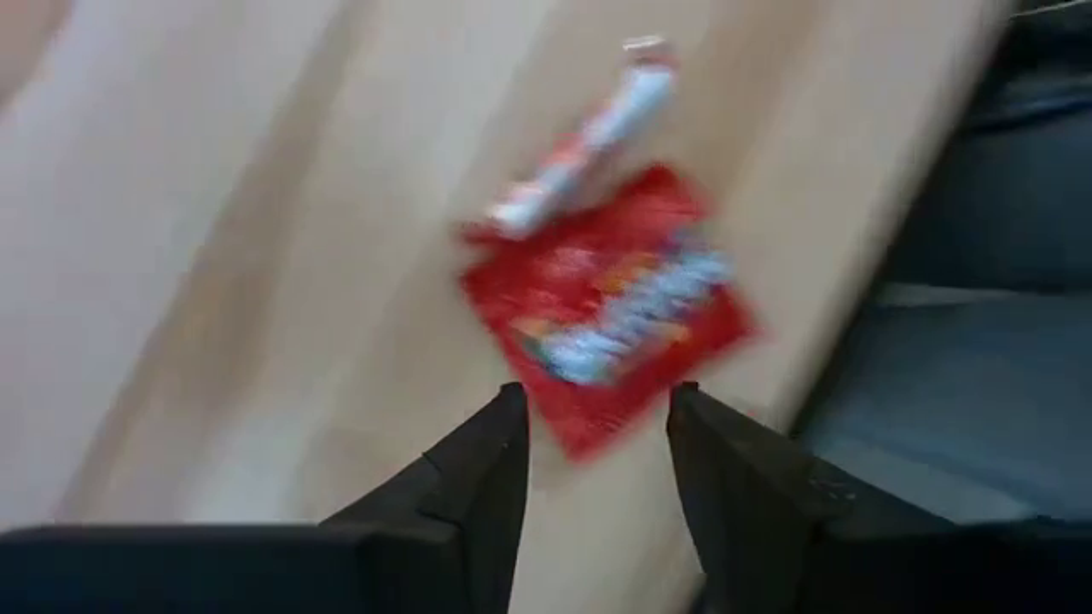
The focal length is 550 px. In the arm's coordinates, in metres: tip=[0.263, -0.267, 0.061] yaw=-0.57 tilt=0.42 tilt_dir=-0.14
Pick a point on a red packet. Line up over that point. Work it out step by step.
Red packet: at (613, 316)
Where the gripper would land: (512, 345)
Gap right in the image ~ 0.031 m
Gap up in the image ~ 0.007 m
Image right, in the arm's axes = (cos(yaw), sin(yaw)) = (cos(-0.57), sin(-0.57)) = (0.842, -0.540)
Image up, in the arm's axes = (-sin(yaw), cos(yaw)) = (0.540, 0.842)
Move = gap right * image right + gap up * image up = 0.031 * (0.842, -0.540) + 0.007 * (0.540, 0.842) = (0.030, -0.011) m
New position = tip + move = (0.263, -0.267) + (0.030, -0.011) = (0.293, -0.278) m
Distance to move = sqrt(0.030**2 + (-0.011)**2) = 0.032 m
Lined up to begin with (within 0.02 m)? 0.032 >= 0.02, so no
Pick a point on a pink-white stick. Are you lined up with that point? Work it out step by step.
Pink-white stick: at (580, 144)
Where the gripper would land: (512, 345)
Gap right in the image ~ 0.021 m
Gap up in the image ~ 0.058 m
Image right, in the arm's axes = (cos(yaw), sin(yaw)) = (cos(-0.57), sin(-0.57)) = (0.842, -0.540)
Image up, in the arm's axes = (-sin(yaw), cos(yaw)) = (0.540, 0.842)
Move = gap right * image right + gap up * image up = 0.021 * (0.842, -0.540) + 0.058 * (0.540, 0.842) = (0.049, 0.037) m
New position = tip + move = (0.263, -0.267) + (0.049, 0.037) = (0.312, -0.230) m
Distance to move = sqrt(0.049**2 + 0.037**2) = 0.061 m
Lined up (within 0.02 m)? 0.061 >= 0.02, so no
